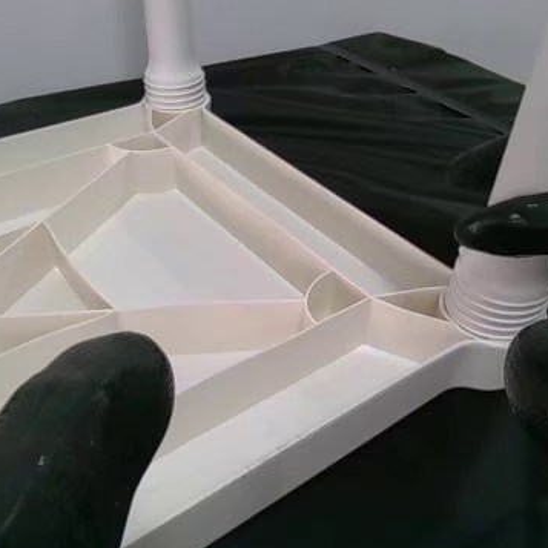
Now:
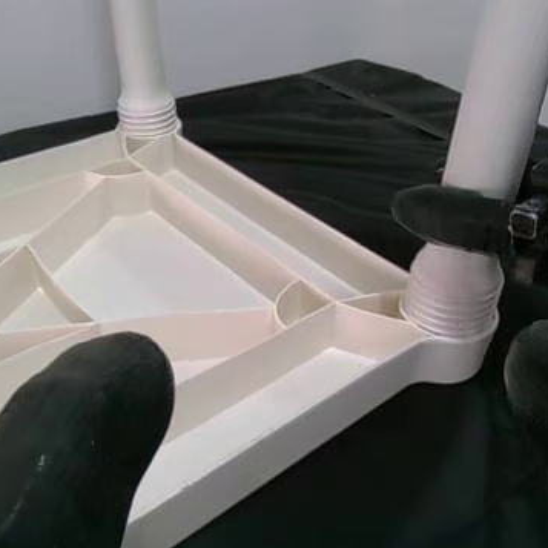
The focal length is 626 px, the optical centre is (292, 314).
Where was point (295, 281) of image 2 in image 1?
[327, 272]
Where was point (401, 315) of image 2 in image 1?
[442, 314]
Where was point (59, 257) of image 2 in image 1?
[76, 236]
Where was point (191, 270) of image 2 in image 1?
[214, 254]
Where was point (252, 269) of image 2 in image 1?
[279, 255]
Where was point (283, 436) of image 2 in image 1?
[315, 440]
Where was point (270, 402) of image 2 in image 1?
[300, 401]
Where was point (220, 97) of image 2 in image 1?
[243, 69]
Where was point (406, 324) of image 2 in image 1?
[447, 325]
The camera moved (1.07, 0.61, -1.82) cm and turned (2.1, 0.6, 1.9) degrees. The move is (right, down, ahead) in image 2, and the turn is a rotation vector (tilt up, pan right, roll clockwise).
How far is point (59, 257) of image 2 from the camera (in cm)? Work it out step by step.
In image 1: (76, 236)
Lens distortion: small
With the camera's turn undone = (76, 236) rotated by (-2.1, -0.6, -1.9) degrees = (67, 266)
Parallax in y = 266 - 257 = 9 px, too small to triangulate
Estimated depth ≈ 33.4 cm
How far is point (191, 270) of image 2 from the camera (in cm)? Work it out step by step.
In image 1: (214, 254)
Lens distortion: small
With the camera's turn undone = (214, 254) rotated by (-2.1, -0.6, -1.9) degrees = (206, 280)
Parallax in x = 206 - 191 = 15 px
Pixels from centre = 206 - 292 = -86 px
Depth = (focal length · move right - pixels from centre · move ahead) / parallax = (626 · 1.07 - (-86) · (-1.82)) / 15 = (669.82 - 156.52) / 15 = 513.3 / 15 = 34.2 cm
